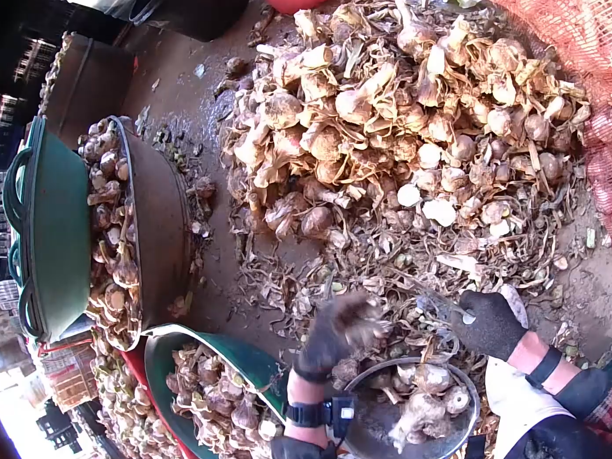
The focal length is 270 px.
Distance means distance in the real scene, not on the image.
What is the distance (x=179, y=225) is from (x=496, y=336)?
2.283 ft

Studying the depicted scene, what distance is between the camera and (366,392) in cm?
46.7

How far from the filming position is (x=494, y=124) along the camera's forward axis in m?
0.313

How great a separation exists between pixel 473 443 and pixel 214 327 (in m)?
0.682

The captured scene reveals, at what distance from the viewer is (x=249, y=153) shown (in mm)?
444

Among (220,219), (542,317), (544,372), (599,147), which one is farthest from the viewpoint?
(220,219)

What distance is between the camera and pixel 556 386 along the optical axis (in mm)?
171

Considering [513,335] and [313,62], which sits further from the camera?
[313,62]

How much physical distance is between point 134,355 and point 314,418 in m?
0.599

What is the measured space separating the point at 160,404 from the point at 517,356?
2.939 feet

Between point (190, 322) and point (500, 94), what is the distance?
0.960 meters

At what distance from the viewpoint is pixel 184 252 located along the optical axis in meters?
0.671

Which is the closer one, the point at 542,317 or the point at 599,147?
the point at 599,147

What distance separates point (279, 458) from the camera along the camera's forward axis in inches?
10.55

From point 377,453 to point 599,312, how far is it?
567 mm

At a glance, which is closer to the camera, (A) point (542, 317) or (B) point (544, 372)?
(B) point (544, 372)

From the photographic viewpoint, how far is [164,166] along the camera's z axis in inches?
25.37

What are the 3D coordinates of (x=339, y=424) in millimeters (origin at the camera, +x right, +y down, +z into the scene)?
(29, 265, 299)

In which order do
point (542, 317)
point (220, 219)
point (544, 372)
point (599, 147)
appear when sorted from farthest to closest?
point (220, 219) → point (542, 317) → point (599, 147) → point (544, 372)

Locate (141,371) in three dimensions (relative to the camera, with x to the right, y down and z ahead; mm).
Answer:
(-514, 393, 610)

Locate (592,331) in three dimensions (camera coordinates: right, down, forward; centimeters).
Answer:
(56.5, 21.5, 28.2)

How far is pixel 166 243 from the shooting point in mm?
585

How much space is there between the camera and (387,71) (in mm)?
312
